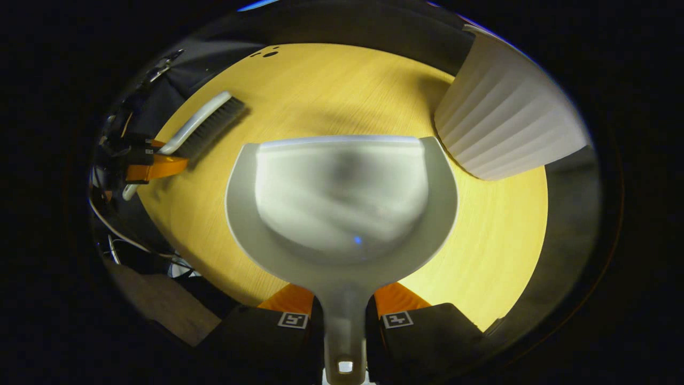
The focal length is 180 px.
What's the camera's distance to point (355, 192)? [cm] 16.5 cm.
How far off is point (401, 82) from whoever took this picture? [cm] 27.8 cm.
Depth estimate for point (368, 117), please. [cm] 25.0 cm.
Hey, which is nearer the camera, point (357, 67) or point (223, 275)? Point (223, 275).
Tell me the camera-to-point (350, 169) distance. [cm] 16.7 cm.
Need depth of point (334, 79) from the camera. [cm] 27.0 cm.
